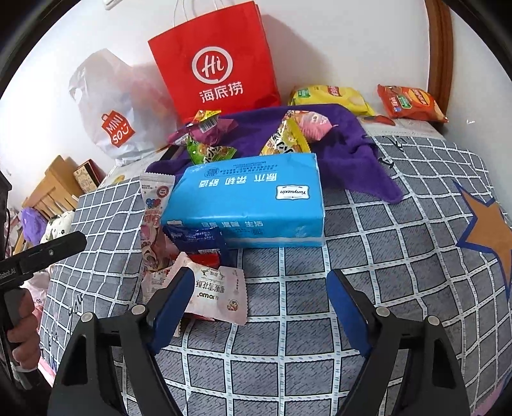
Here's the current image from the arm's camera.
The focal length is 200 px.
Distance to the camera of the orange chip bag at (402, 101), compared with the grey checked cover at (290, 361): farther.
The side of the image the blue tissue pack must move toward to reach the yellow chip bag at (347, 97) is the right.
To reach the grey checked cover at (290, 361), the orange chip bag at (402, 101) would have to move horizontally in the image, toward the left.
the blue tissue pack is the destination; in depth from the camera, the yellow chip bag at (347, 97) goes closer
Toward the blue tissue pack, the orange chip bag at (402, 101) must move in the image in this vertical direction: down.
